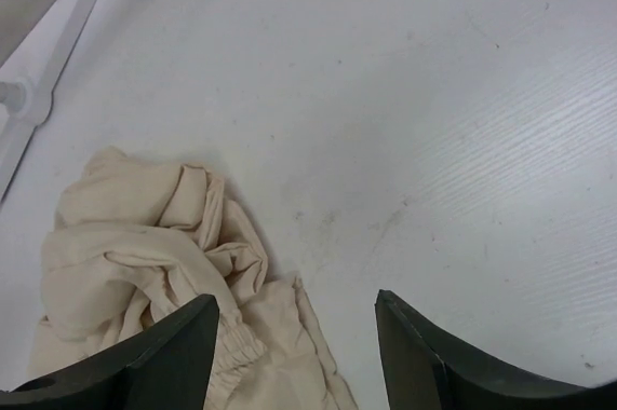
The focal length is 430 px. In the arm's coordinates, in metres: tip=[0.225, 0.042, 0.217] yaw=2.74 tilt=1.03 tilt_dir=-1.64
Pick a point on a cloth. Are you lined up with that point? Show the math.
Cloth: pixel (149, 235)
Where the gripper would land if lowered straight down: (430, 288)
Error right in the picture ≈ -0.212 m
Error up in the picture ≈ 0.046 m
Picture right, in the arm's axes = (cos(yaw), sin(yaw)) = (cos(2.74), sin(2.74)) = (-0.920, 0.391)
Picture up, in the arm's axes = (-sin(yaw), cos(yaw)) = (-0.391, -0.920)
Move = error right × picture right + error up × picture up = -0.212 × (-0.920, 0.391) + 0.046 × (-0.391, -0.920) = (0.177, -0.125) m
Goal = tip + move = (0.225, 0.042) + (0.177, -0.125) = (0.402, -0.083) m
Distance to move = √(0.177² + (-0.125)²) = 0.217 m
Lined up (within 0.02 m)? 0.217 ≥ 0.02, so no
